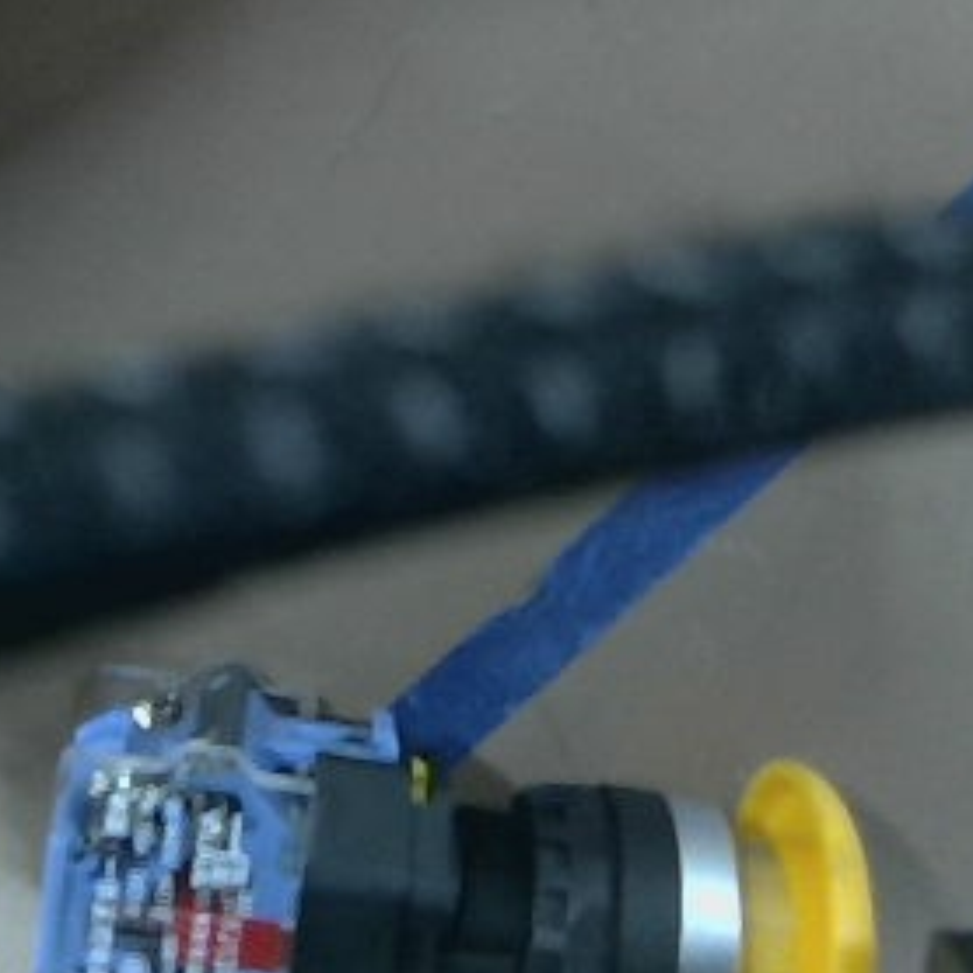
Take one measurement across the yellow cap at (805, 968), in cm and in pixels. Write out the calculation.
Physical size ≈ 1.1 cm
Endpoints: (746, 966), (875, 972)
Apparent size = √((875 − 746)² + (972 − 966)²) = 129 px
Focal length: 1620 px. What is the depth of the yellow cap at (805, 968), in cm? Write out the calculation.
Distance = focal length × physical size ÷ apparent size = 1620 × 1.1 ÷ 129 = 13.8 cm
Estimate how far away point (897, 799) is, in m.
0.179
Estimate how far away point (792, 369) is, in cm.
17.3
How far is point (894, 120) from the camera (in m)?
0.170
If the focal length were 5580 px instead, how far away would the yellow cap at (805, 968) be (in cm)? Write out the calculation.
Distance = focal length × physical size ÷ apparent size = 5580 × 1.1 ÷ 129 = 47.6 cm
